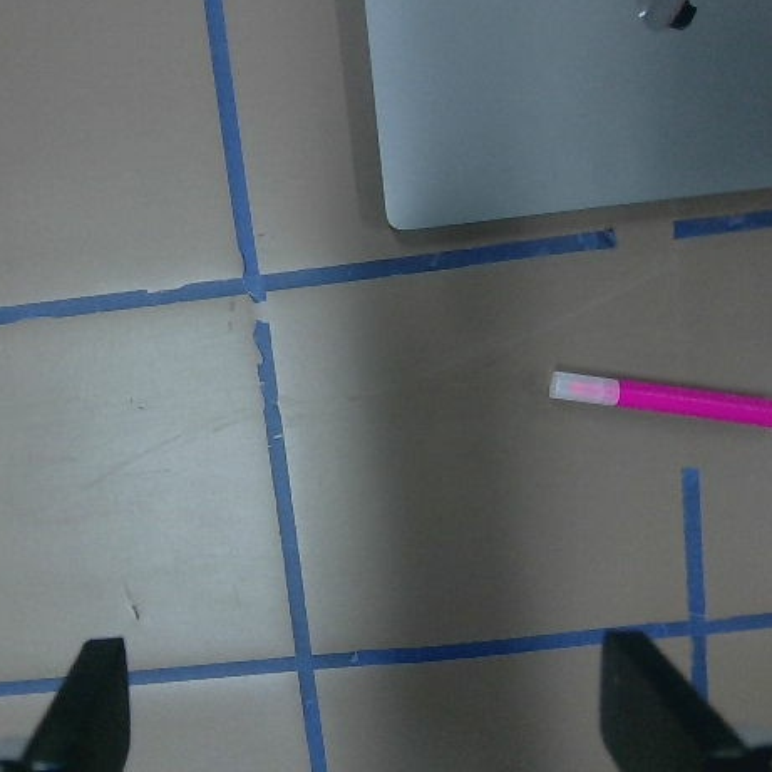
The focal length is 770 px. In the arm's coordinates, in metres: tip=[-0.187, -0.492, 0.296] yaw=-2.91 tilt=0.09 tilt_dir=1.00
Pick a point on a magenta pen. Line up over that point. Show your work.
Magenta pen: at (769, 412)
Going straight down, the gripper lands at: (352, 385)
Offset right in the image: about 0.236 m
Offset up in the image: about -0.014 m
Image right, in the arm's axes = (cos(yaw), sin(yaw)) = (cos(-2.91), sin(-2.91)) = (-0.973, -0.230)
Image up, in the arm's axes = (-sin(yaw), cos(yaw)) = (0.230, -0.973)
Move = offset right * image right + offset up * image up = 0.236 * (-0.973, -0.230) + (-0.014) * (0.230, -0.973) = (-0.233, -0.041) m
Target = tip + move = (-0.187, -0.492) + (-0.233, -0.041) = (-0.420, -0.533) m
Length of the move = sqrt((-0.233)^2 + (-0.041)^2) = 0.237 m
Lined up before moving (within 0.02 m)? 0.237 >= 0.02, so no
